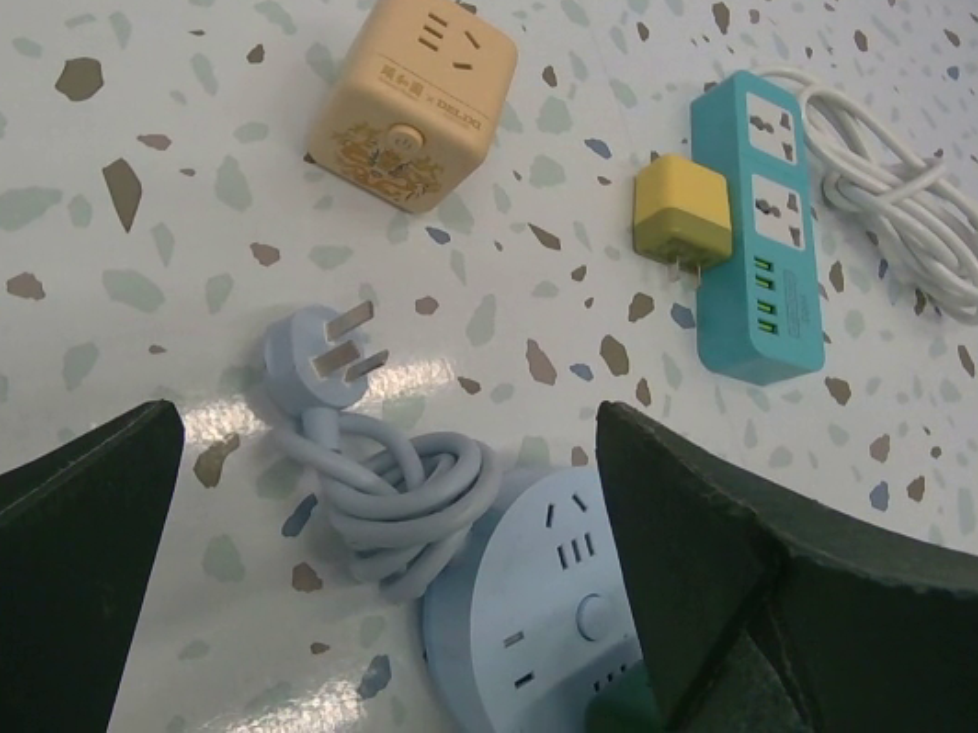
> Can I get the width of the plug near <681, 195>?
approx. 0.044m
> I'd like the distance from the camera to the tan-orange cube socket near <407, 122>.
approx. 0.242m
> Does the tan-orange cube socket near <407, 122> fit in 0.1m of space side to side?
yep
> Say the depth of the plug near <681, 195>.
approx. 0.328m
